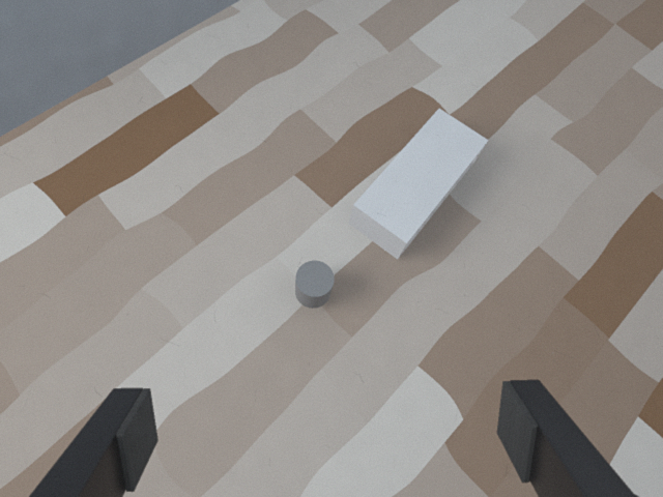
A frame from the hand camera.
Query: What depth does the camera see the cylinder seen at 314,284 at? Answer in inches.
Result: 14.7 in
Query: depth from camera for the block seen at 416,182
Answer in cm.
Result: 41.4 cm
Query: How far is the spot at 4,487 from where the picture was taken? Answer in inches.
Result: 13.0 in
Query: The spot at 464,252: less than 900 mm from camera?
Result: yes
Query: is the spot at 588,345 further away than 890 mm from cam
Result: no
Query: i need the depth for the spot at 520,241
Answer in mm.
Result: 441 mm
